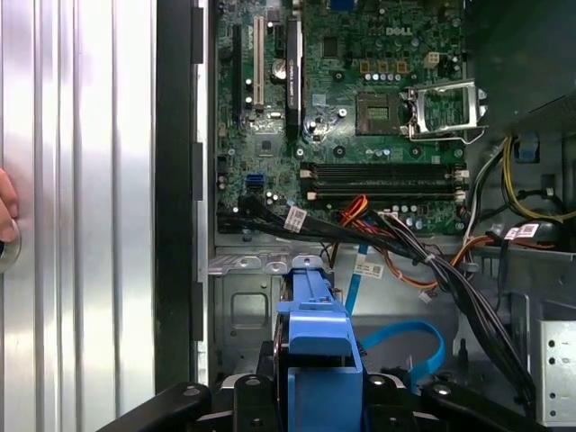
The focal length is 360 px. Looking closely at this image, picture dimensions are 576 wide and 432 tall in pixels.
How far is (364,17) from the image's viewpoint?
1.164ft

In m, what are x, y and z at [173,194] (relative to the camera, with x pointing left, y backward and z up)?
(0.060, -0.189, 0.013)

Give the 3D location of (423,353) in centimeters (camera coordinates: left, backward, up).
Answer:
(-14.1, -36.4, -13.7)

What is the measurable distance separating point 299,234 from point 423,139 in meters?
0.17

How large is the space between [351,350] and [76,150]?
14.33 inches

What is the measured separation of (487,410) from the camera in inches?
3.83

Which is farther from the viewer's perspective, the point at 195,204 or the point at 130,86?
the point at 130,86

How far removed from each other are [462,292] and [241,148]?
23.1cm

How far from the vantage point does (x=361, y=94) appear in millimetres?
351

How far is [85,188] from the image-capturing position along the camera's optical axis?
0.36 meters

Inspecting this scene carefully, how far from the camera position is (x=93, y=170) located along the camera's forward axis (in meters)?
0.36

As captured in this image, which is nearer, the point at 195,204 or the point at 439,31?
the point at 195,204

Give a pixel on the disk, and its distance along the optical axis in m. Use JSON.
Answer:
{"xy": [315, 337], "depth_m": 0.107}

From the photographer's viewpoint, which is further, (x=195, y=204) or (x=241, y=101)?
(x=241, y=101)

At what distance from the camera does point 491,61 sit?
0.32 m

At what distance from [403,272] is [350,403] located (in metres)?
0.28

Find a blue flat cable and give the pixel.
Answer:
(417, 325)

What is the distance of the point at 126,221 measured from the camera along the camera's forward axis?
0.36m

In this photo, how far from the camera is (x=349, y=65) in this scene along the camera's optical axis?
0.35 metres
